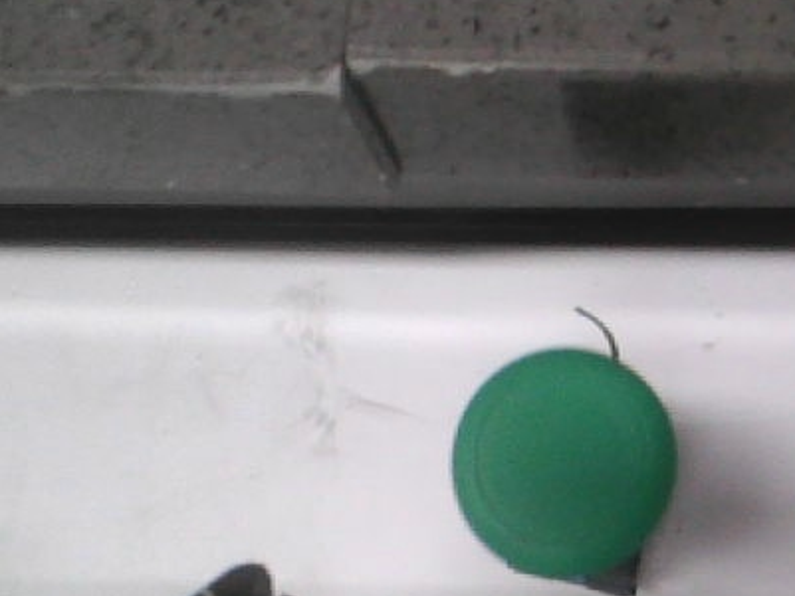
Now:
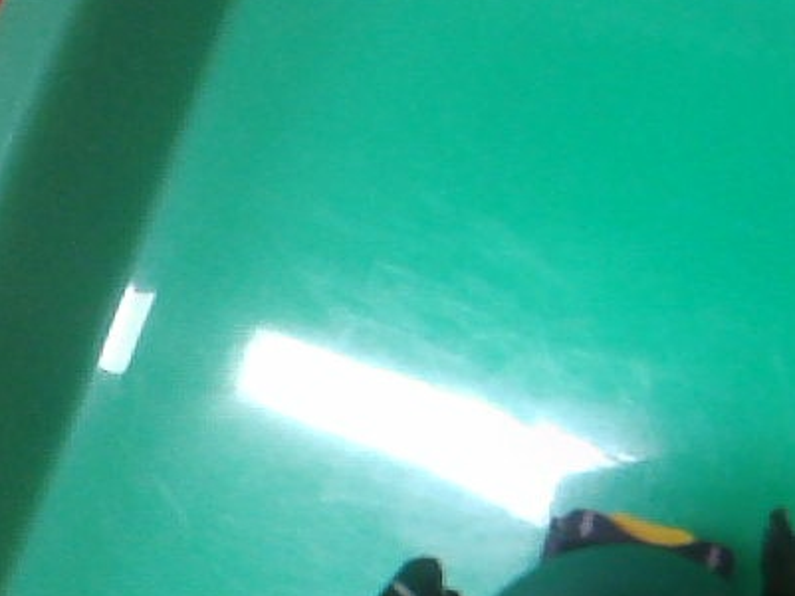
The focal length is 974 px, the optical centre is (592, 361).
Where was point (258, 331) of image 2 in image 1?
out of view
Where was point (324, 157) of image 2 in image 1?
out of view
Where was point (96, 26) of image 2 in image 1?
out of view
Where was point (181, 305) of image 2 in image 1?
out of view
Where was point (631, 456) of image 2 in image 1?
out of view
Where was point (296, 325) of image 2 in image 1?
out of view
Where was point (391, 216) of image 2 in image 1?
out of view
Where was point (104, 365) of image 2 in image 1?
out of view
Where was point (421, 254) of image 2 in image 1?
out of view
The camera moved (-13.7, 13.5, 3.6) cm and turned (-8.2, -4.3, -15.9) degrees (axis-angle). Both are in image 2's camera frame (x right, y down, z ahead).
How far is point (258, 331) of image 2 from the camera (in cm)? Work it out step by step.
Match in image 1: out of view, so can't triangulate
Estimated depth ≈ 18.9 cm
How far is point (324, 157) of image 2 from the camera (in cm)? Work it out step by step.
Match in image 1: out of view, so can't triangulate
Estimated depth ≈ 19.7 cm
